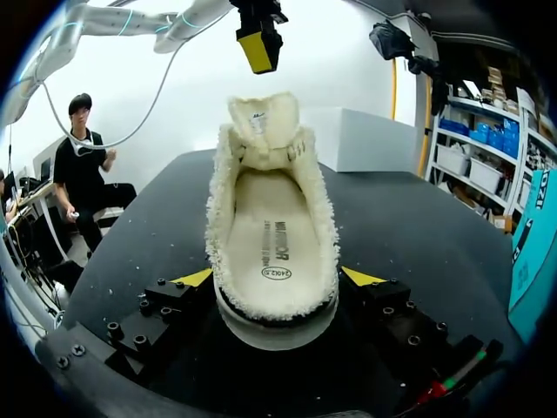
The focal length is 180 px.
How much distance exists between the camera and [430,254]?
0.477ft

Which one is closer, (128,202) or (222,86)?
(128,202)

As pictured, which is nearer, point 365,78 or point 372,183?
point 372,183

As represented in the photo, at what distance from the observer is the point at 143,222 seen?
18.9 centimetres

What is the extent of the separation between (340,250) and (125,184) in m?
1.406

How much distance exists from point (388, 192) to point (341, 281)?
260 millimetres

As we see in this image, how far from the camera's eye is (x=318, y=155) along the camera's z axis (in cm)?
45.2

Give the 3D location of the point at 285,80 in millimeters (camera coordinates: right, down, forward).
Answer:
(41, -996, 1202)

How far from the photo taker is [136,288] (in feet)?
0.340

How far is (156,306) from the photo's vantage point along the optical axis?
0.062 m

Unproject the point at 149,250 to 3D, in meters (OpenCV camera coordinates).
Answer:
(-0.130, 0.043, 0.146)

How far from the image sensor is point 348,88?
127.8 centimetres

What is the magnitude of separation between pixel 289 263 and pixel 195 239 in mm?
108

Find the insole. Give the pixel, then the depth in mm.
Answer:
(277, 236), 136 mm

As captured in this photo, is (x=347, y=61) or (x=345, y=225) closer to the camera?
(x=345, y=225)

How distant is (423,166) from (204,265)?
2.333 metres

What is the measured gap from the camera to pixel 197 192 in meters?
0.273

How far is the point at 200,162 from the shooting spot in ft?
1.495
